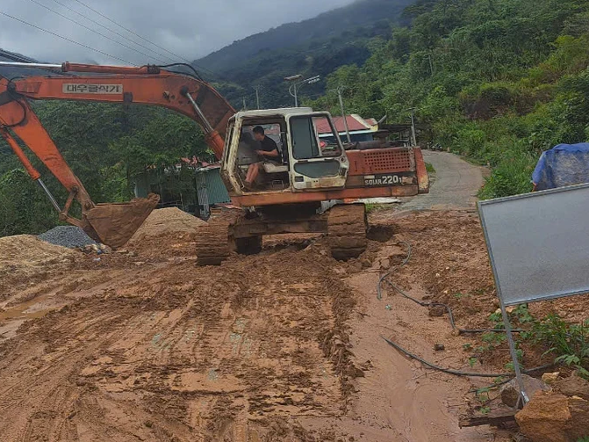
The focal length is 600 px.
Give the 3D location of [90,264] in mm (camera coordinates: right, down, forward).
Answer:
(-3876, 835, 11310)

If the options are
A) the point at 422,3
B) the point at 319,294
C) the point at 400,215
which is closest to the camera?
the point at 319,294

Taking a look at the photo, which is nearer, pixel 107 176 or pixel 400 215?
pixel 400 215

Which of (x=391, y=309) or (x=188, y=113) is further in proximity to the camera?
(x=188, y=113)

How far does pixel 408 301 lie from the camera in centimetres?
645

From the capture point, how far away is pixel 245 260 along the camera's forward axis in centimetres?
932

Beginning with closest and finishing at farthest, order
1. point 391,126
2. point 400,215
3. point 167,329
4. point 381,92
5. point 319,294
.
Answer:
point 167,329
point 319,294
point 391,126
point 400,215
point 381,92

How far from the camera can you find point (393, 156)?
31.3ft

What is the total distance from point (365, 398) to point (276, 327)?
1.78 meters

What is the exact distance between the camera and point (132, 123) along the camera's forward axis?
28137 millimetres

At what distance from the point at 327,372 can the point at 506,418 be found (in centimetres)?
142

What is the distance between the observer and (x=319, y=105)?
5139 cm

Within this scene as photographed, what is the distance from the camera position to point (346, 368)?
4425mm

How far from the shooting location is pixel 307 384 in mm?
4212

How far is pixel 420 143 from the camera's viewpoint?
39.1m

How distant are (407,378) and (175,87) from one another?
28.3 feet

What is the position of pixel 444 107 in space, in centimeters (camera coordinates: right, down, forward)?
(928, -700, 3687)

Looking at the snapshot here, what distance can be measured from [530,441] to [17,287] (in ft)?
27.1

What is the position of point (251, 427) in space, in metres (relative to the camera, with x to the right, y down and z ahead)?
(-0.26, 1.24, 3.59)

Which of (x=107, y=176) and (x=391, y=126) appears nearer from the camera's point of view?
(x=391, y=126)

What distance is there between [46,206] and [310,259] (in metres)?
14.8

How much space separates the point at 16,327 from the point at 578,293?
573 centimetres

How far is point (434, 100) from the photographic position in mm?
38217
